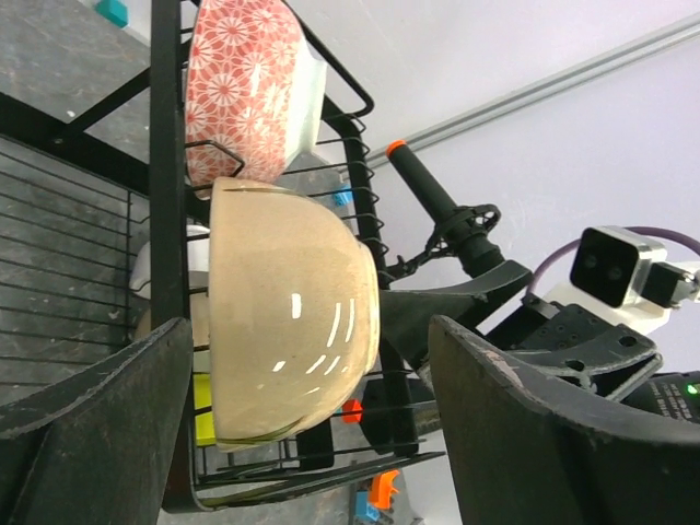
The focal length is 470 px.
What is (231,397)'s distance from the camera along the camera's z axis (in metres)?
0.157

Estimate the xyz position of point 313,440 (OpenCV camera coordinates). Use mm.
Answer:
(-45, 213, 564)

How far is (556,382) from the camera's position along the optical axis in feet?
0.305

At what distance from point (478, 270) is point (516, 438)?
49.8cm

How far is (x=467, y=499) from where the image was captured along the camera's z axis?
0.366ft

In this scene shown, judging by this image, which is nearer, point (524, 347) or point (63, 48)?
point (524, 347)

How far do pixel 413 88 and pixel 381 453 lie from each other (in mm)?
694

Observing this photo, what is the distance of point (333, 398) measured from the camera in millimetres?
182

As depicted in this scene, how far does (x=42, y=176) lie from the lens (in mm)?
390

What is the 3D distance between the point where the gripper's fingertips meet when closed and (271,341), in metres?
0.017

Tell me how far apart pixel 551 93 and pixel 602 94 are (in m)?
0.082

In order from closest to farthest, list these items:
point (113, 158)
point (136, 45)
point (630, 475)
point (630, 475) → point (113, 158) → point (136, 45)

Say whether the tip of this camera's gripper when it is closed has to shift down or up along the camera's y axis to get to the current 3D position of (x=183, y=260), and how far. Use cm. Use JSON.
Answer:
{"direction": "up", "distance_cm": 2.0}

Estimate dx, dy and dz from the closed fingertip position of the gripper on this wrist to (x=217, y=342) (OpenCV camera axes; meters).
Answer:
(-0.030, 0.007, 0.003)

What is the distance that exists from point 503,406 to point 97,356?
1.300 feet

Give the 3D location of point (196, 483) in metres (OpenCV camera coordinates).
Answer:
(-0.053, 0.076, 0.157)

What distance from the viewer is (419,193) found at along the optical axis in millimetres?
631

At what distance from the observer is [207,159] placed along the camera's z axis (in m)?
0.219

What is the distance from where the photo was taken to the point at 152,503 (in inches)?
4.20

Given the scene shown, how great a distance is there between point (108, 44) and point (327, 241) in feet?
1.604

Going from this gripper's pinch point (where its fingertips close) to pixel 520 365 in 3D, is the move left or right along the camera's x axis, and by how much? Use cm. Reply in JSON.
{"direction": "right", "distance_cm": 4.9}

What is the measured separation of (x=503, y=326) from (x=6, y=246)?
0.375m

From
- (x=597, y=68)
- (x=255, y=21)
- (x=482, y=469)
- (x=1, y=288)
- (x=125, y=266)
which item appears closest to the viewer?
(x=482, y=469)

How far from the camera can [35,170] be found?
38.6 cm

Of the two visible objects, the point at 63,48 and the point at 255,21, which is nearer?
the point at 255,21

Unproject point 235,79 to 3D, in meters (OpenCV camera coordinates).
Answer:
(-0.051, -0.081, 0.204)

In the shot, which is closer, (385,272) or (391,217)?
(385,272)
